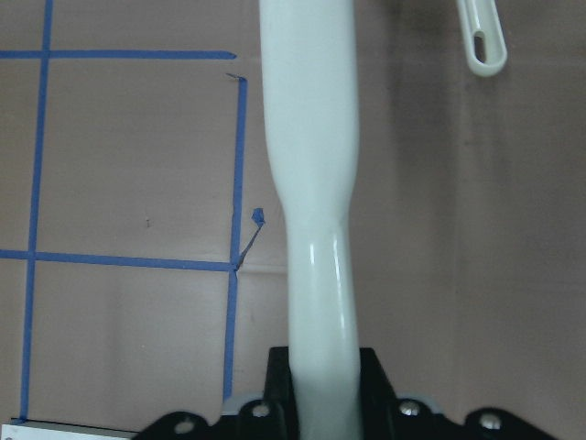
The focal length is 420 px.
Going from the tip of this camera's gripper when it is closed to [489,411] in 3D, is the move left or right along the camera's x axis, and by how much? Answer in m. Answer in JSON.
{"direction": "right", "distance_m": 0.037}

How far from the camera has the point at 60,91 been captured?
0.498 metres

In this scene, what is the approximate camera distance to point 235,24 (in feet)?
1.581

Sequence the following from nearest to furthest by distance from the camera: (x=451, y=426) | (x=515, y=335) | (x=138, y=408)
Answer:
(x=451, y=426) → (x=515, y=335) → (x=138, y=408)

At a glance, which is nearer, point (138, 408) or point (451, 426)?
point (451, 426)

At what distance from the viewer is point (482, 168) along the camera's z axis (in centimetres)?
45.0

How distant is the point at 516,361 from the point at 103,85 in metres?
0.547

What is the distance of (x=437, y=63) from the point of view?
459mm

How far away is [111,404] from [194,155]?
0.975 feet

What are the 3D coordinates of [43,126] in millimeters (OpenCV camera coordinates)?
(-296, -111, 498)

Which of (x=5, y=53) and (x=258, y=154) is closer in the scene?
(x=258, y=154)

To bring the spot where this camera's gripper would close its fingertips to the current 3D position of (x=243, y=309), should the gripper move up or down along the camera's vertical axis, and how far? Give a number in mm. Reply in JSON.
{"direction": "down", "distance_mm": 39}

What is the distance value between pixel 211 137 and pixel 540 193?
0.358 metres

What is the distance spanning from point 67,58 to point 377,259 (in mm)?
429

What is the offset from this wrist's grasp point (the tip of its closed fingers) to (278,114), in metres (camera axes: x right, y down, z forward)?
(-0.019, -0.100, 0.008)

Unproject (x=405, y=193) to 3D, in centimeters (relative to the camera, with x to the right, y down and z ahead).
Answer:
(11.8, -3.0, 45.6)

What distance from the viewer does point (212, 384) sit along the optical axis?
46.9 centimetres

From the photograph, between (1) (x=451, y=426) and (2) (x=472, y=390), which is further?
(2) (x=472, y=390)

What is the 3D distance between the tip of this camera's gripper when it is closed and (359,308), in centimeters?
30.3

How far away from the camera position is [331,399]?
0.149m

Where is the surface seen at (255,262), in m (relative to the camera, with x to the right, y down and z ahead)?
(-0.044, 0.045, 0.468)

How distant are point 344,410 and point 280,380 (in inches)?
1.27

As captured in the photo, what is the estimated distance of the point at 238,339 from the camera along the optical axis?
467mm

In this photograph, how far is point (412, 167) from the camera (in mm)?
457

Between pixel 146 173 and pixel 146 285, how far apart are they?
0.127 meters

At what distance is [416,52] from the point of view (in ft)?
1.514

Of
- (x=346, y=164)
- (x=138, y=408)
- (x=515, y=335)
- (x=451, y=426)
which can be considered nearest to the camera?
(x=451, y=426)
